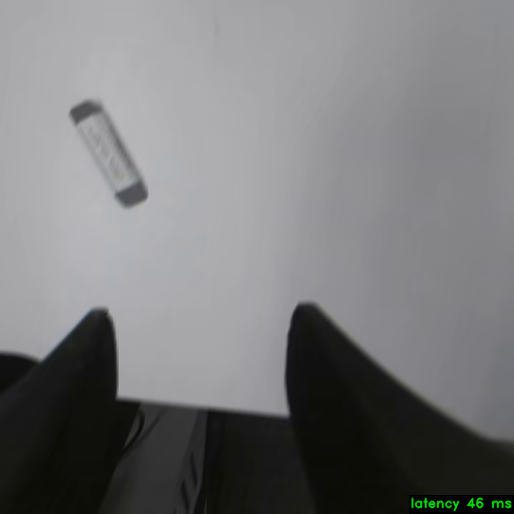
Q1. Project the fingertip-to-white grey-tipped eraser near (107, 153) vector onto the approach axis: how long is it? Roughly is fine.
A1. 19 centimetres

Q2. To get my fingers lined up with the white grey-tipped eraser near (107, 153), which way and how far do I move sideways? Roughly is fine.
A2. 5 centimetres to the left

